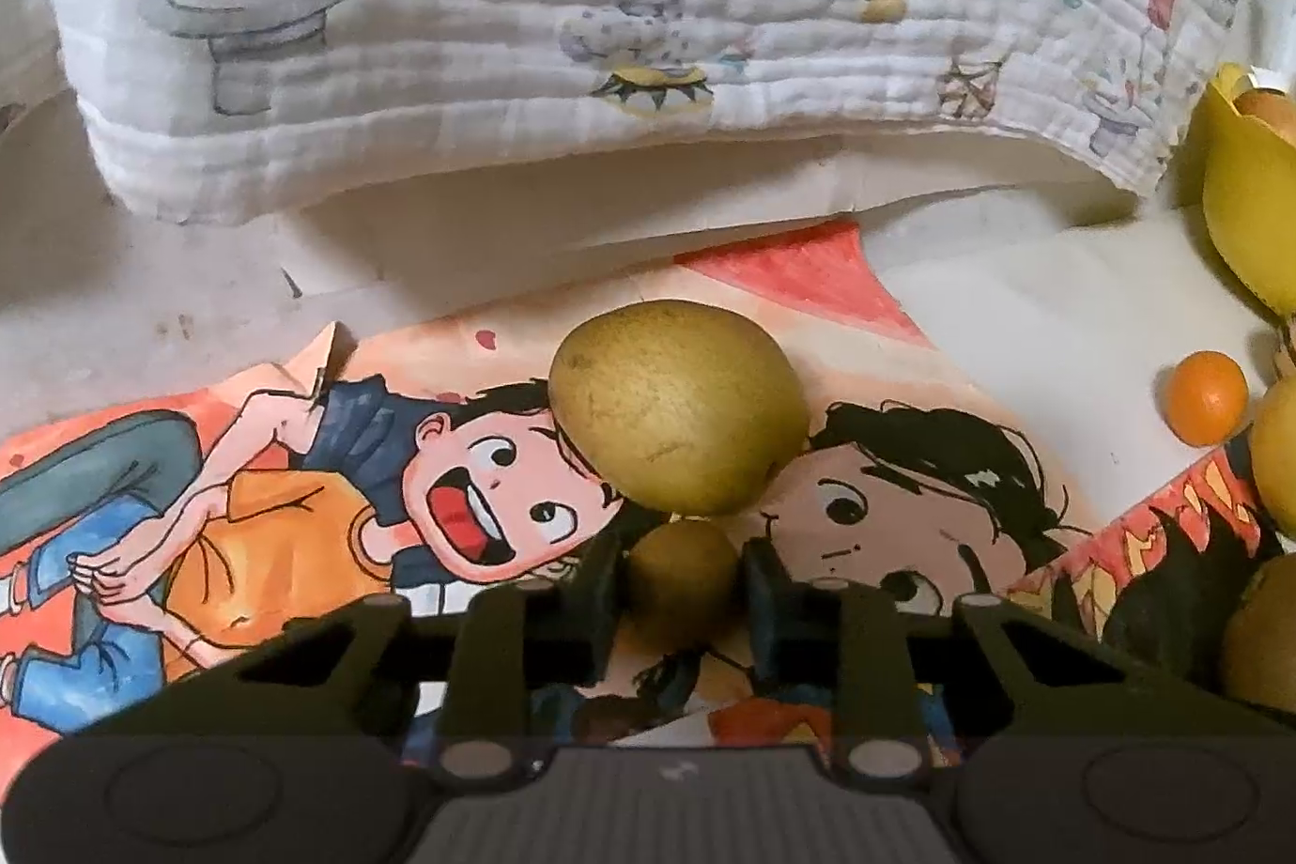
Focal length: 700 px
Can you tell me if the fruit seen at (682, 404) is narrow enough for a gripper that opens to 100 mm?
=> yes
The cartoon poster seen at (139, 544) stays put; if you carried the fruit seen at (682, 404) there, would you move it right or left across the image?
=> left
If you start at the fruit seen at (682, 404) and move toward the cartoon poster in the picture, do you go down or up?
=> down
